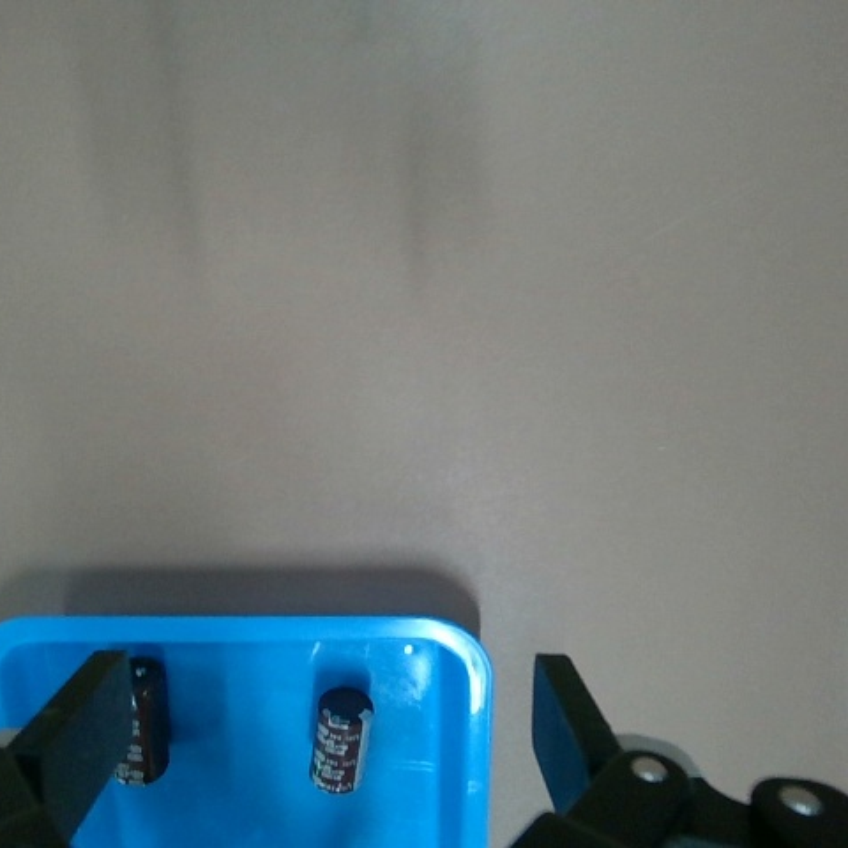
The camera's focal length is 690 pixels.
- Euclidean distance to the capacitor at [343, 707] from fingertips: 0.211 meters
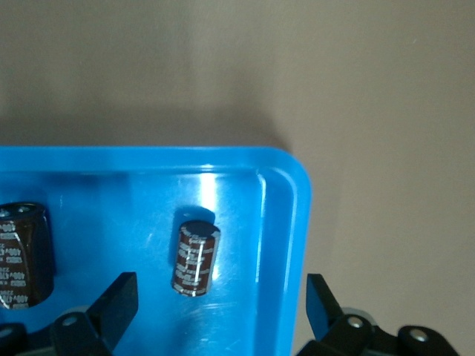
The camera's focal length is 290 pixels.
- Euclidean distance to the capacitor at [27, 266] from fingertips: 0.117 meters
